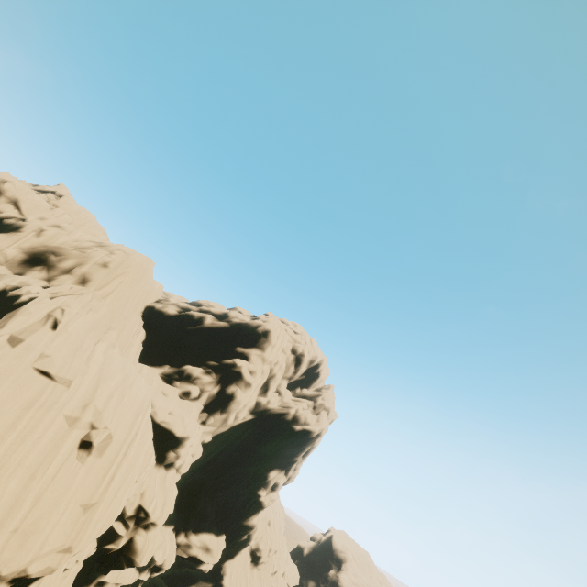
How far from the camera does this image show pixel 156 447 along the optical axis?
76.2 feet

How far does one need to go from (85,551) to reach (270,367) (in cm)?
2231

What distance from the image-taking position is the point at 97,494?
15.2 m

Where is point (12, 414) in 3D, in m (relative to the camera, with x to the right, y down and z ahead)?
(-12.63, 5.42, 13.19)

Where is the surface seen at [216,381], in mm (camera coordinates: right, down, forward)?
(-8048, 9205, 30844)

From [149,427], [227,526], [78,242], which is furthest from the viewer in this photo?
[227,526]

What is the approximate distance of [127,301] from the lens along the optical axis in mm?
28406

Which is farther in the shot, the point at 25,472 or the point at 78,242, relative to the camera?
the point at 78,242

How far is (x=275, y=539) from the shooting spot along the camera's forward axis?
48625 mm

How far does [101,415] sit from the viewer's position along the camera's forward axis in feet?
52.8

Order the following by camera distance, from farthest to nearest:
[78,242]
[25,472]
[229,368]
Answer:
[229,368]
[78,242]
[25,472]

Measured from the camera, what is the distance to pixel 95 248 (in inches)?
1069

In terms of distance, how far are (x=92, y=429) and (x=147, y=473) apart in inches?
321

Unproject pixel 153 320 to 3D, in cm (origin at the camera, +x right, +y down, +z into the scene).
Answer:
(-1646, 318, 3453)

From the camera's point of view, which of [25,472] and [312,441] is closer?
[25,472]

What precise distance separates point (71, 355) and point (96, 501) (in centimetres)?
766

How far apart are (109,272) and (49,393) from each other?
1263 cm

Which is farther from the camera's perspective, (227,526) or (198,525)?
(227,526)

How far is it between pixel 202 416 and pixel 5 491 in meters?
18.5

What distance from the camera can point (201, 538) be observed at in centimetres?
3581

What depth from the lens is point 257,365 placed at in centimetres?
3456

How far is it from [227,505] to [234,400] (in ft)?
63.1

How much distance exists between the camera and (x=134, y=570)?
1065 inches
